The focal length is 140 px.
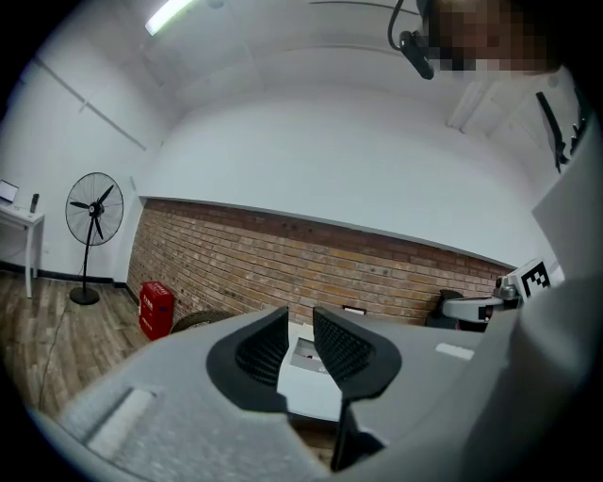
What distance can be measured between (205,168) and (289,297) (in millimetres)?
1355

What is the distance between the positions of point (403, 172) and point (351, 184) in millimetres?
399

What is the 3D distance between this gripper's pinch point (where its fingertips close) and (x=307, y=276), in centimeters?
81.5

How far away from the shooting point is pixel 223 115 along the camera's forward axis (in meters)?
1.332

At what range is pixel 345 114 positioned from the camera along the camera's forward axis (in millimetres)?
997

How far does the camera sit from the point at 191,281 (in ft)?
3.405

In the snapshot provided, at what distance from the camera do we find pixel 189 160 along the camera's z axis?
1222 mm

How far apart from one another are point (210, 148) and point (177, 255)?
3.771 ft

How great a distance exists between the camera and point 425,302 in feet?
2.382

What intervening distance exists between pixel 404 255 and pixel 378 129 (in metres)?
1.019

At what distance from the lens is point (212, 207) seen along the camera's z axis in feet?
3.839

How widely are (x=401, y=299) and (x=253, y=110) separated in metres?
2.231

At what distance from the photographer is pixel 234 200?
0.967m

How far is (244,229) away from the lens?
105.6 cm

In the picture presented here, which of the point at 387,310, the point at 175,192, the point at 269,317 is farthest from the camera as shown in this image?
the point at 175,192

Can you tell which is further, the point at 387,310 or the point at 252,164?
the point at 252,164

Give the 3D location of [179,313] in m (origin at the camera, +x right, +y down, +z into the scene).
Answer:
(-1.137, 0.702, 0.994)

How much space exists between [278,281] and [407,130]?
5.328ft

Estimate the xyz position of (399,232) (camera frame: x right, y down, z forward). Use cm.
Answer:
(57.0, -3.1, 72.9)

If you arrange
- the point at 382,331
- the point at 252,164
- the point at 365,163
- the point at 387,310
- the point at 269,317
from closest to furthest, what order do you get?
the point at 382,331 < the point at 269,317 < the point at 387,310 < the point at 365,163 < the point at 252,164

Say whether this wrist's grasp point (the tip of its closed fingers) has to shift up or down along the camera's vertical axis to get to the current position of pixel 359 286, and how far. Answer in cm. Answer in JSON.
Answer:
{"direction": "down", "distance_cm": 25.3}

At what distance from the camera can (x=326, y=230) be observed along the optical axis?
95.0 centimetres

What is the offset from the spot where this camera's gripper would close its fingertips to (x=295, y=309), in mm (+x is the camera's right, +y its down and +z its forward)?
(-44, 409, 753)

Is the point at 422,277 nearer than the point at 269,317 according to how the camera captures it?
No

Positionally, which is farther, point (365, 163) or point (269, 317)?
point (365, 163)

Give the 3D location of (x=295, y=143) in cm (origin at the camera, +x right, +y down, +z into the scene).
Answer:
(-4.4, -74.6, 99.1)

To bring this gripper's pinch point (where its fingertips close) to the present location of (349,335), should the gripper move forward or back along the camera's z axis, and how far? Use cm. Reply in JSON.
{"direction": "back", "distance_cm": 4.1}
